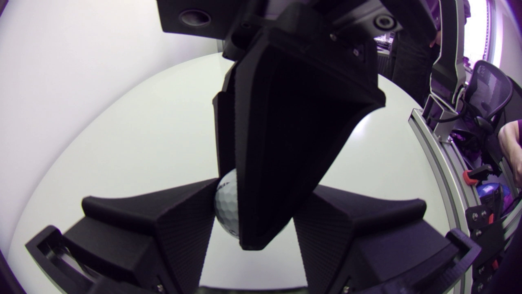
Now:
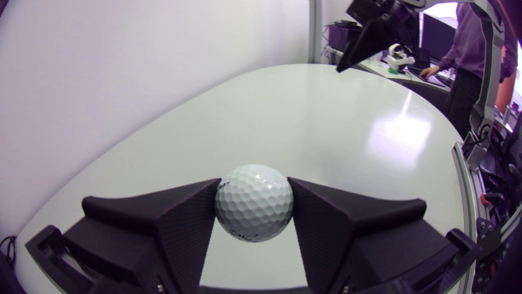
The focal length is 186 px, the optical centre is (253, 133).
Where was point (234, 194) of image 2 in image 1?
moved
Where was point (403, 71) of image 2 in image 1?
hidden
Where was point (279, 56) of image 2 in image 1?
[187, 52]
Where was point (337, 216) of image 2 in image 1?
on the gripper
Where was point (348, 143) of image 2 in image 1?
hidden
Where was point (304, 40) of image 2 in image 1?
hidden
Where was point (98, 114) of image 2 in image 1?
[8, 168]
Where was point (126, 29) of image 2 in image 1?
out of view
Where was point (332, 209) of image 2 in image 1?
on the gripper
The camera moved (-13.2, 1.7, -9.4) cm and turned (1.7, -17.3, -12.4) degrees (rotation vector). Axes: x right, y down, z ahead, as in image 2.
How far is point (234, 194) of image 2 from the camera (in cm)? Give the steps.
In image 1: it moved, so can't triangulate
Estimated depth: about 10.7 cm
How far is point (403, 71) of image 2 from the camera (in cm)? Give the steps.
In image 1: hidden, so can't triangulate
Estimated depth: about 84.2 cm
